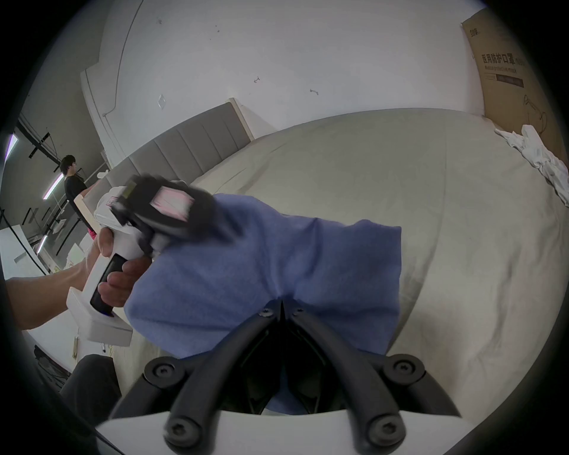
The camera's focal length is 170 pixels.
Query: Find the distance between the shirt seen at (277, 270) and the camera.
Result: It's roughly 12.0 centimetres from the lens.
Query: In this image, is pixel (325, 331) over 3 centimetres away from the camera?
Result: yes
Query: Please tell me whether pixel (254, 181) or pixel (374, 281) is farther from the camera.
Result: Pixel (254, 181), I'd say.
